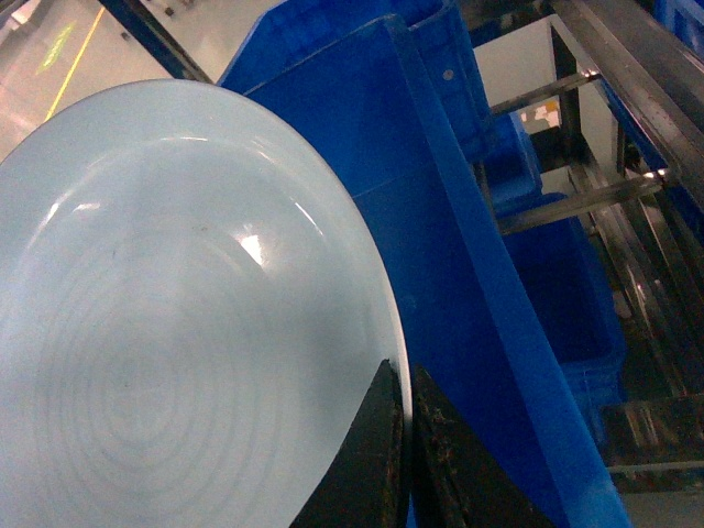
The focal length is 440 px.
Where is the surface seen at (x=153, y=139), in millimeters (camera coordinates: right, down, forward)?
(-66, -43, 138)

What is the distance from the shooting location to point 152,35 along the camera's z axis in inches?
30.79

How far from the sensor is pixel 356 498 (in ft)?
0.206

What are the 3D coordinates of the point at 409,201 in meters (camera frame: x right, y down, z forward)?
(0.053, -0.078, 0.475)

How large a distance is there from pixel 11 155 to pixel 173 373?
87mm

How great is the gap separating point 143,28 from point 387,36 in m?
0.601

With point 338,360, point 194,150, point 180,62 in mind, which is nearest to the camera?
point 338,360

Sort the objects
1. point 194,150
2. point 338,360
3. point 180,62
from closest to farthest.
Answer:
point 338,360
point 194,150
point 180,62

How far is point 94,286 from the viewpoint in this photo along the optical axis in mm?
148

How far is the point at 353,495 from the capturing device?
6.3 cm

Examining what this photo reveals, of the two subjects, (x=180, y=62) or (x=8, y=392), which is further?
(x=180, y=62)

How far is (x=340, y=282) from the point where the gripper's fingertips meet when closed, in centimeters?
2.7

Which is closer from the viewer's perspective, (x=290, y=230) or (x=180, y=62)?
(x=290, y=230)

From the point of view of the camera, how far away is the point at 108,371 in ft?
0.461

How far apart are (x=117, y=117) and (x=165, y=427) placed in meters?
0.097

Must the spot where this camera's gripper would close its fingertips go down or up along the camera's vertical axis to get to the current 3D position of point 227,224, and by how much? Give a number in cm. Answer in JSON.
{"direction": "up", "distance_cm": 3.8}

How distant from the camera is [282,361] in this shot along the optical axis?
119mm

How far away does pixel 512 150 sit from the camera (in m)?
0.963

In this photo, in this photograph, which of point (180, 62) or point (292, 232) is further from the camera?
point (180, 62)

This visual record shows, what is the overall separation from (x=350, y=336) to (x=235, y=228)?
0.051m

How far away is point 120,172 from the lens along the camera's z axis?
14.4 cm

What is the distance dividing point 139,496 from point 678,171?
484mm

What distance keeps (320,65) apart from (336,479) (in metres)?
0.412

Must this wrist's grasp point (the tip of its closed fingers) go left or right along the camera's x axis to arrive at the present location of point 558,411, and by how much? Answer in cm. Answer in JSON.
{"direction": "right", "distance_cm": 5.3}

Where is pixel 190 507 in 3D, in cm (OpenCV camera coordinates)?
(-4.6, 6.4, 12.0)

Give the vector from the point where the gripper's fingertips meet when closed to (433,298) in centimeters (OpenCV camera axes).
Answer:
(5.6, -0.1, 29.2)

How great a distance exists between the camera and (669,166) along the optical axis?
421mm
